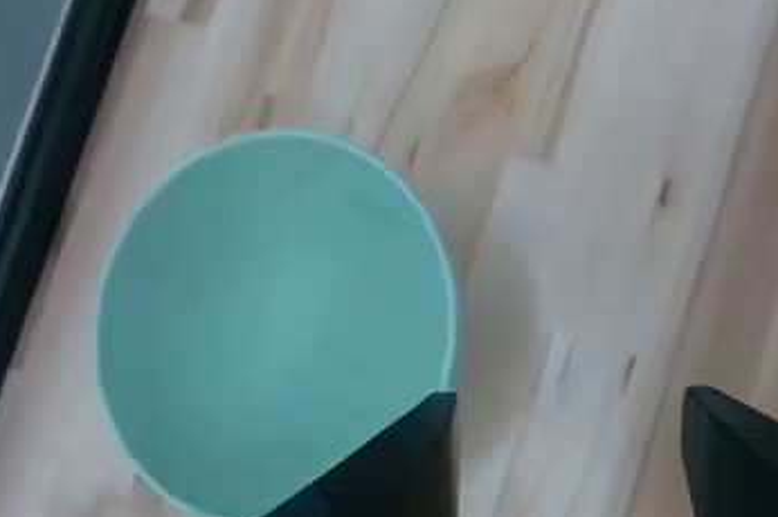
> Is the mint green bowl at (279,302) located at the right of the gripper, in this picture? Write 1 for yes and 0 for no.
0
> How far is it, along the gripper's heading, from the fingertips to the mint green bowl at (279,302), in inches?
8.8 in
